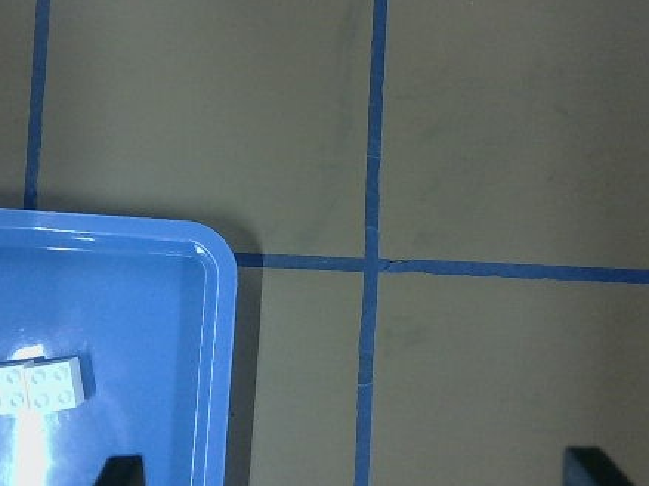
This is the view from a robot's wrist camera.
- pixel [516, 455] / pixel [646, 229] distance (inches): 7.2
- viewer distance to pixel [646, 229] (inches): 19.3
- direct distance pixel [637, 437]–pixel [213, 368] (inches): 11.7
